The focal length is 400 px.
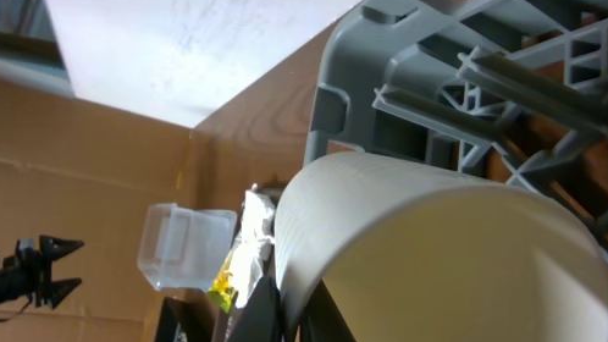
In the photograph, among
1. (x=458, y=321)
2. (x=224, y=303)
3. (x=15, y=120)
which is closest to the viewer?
(x=458, y=321)

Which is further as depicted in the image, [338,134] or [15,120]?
[15,120]

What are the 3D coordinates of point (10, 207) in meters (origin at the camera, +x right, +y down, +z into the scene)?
(-0.795, 0.098, 1.026)

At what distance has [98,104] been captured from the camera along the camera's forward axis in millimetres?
1143

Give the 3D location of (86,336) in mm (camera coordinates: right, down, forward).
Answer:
(-618, 469, 1094)

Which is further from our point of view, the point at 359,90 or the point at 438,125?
the point at 359,90

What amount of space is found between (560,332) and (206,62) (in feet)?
2.204

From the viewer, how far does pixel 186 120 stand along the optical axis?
45.07 inches

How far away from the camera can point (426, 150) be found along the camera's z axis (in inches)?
10.72

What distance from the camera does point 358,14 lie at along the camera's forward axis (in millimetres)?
224

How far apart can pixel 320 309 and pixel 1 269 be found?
0.841 m

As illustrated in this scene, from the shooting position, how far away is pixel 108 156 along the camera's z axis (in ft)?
3.776

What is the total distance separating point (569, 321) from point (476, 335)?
0.027m

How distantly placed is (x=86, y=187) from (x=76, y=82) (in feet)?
1.033

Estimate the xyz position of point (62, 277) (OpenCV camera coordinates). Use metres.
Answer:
(-0.674, 0.299, 1.072)

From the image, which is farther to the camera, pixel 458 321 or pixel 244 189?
pixel 244 189

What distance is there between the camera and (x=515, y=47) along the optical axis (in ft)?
0.753

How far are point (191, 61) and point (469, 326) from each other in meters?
0.674

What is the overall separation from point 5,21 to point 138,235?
64.9 cm

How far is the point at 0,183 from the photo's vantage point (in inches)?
40.12

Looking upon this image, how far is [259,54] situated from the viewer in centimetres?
62.1

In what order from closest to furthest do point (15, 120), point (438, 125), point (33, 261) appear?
1. point (438, 125)
2. point (33, 261)
3. point (15, 120)

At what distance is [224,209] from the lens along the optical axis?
724 mm
